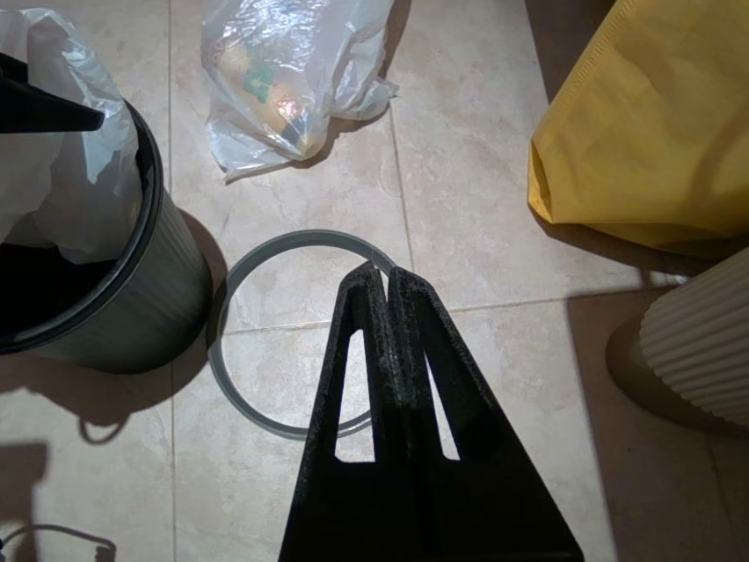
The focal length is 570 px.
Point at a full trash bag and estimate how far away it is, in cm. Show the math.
Location: (290, 77)
Edges: (207, 85), (392, 85)
Size in pixels = 392 − 207 = 185 px
True size ≈ 23.6 cm
Distance = focal length × true size / size in pixels = 570 × 23.6 / 185 = 72.7 cm
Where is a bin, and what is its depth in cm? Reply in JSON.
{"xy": [131, 288], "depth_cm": 47.5}
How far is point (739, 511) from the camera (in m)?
0.604
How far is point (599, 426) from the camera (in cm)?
63.5
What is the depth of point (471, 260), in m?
0.694
